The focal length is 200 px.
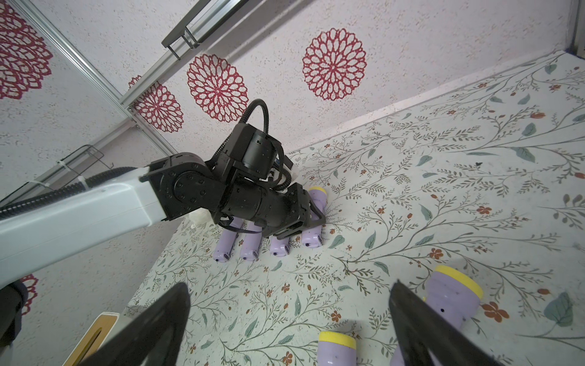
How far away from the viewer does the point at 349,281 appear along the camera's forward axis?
32.1 cm

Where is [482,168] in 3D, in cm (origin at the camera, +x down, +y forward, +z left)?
(-1.6, 33.0, -31.2)

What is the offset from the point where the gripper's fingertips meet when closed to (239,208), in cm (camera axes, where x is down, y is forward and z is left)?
(-1.3, 18.6, 7.1)

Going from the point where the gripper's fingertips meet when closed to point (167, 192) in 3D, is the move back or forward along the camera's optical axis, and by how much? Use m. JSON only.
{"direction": "forward", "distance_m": 0.128}

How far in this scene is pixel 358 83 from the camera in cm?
57.9

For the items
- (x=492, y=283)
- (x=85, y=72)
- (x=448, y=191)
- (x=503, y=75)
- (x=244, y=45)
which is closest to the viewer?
(x=492, y=283)

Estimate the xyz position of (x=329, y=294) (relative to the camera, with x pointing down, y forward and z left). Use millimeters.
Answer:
(170, 324, -62)

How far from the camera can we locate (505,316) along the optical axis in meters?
0.214

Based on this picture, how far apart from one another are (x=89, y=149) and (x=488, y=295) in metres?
0.989

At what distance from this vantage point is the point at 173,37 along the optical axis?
45.6 centimetres

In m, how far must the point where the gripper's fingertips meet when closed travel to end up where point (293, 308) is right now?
0.286

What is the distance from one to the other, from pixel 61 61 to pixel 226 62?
1.840ft

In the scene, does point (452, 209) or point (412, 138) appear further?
point (412, 138)

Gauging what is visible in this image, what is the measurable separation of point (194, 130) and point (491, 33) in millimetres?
906

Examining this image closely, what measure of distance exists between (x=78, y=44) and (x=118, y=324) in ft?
2.640

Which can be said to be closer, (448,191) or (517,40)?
(448,191)

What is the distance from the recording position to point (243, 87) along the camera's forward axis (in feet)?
2.114

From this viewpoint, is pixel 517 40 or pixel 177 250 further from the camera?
pixel 177 250

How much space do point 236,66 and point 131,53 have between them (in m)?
0.350

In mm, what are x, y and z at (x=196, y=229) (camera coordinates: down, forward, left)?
(159, 702, 322)

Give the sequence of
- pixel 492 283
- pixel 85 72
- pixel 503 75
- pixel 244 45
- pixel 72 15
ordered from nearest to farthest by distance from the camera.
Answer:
pixel 492 283 → pixel 503 75 → pixel 244 45 → pixel 72 15 → pixel 85 72

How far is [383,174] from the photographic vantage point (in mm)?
431

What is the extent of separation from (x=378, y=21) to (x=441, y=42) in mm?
160

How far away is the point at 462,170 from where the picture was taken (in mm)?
345

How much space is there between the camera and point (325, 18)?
19.73 inches

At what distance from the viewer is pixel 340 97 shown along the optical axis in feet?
2.010

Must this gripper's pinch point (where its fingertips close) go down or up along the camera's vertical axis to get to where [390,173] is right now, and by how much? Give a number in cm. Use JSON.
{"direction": "up", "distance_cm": 6.2}
